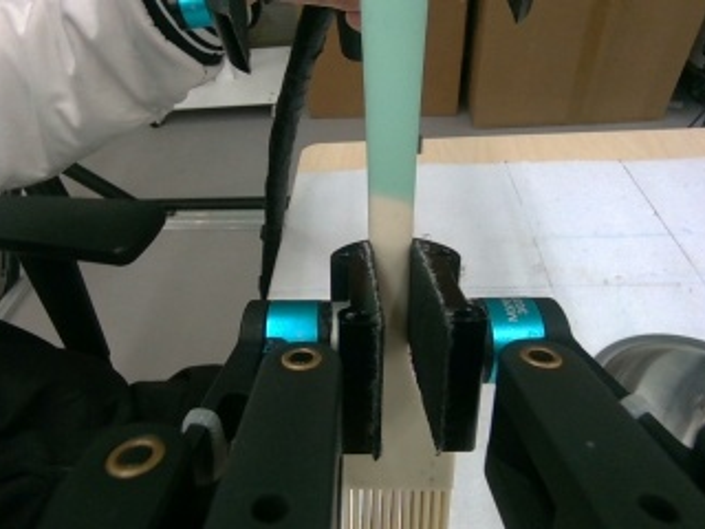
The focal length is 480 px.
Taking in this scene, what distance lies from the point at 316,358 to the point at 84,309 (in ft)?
1.959

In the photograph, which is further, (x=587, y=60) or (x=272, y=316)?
(x=587, y=60)

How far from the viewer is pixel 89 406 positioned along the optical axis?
426 mm

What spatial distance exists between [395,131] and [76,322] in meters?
0.601

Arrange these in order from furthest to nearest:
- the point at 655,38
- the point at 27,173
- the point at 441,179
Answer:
the point at 655,38 > the point at 441,179 > the point at 27,173

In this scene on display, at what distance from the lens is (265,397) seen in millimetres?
60

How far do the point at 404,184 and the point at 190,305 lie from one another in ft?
4.111

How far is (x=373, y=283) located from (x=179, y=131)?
211.4cm

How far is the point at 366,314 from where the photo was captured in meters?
0.079

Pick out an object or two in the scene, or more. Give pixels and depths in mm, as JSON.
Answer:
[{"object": "spatula", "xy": [393, 100], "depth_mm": 87}]

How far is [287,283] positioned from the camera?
0.439 meters

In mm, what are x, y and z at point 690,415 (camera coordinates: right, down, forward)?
(221, 99, 316)

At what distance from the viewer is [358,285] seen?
8.8 cm

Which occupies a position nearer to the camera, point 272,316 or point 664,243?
point 272,316

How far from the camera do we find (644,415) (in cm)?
6.4

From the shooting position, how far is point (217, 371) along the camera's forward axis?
0.517m

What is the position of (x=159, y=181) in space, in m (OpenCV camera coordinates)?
(-0.696, -0.298, 1.707)

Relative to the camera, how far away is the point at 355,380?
7.8 centimetres
